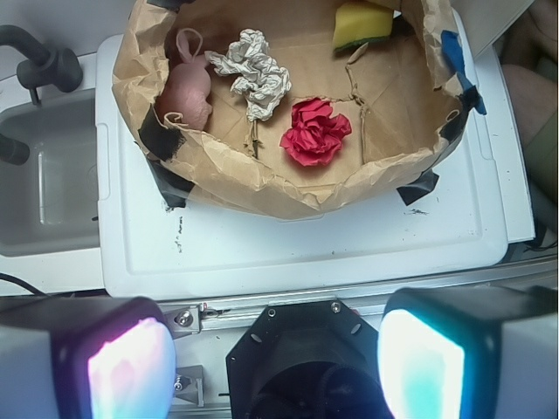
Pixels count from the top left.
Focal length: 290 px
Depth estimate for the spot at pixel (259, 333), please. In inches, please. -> About 10.1 inches.
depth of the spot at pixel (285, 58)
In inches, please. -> About 11.6 inches.
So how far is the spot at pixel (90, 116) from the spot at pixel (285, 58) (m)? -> About 0.249 meters.
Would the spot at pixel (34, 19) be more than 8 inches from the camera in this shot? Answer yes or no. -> Yes.
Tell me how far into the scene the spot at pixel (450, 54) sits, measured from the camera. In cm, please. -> About 18.4 centimeters.
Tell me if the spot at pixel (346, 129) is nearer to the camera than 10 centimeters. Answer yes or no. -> No.
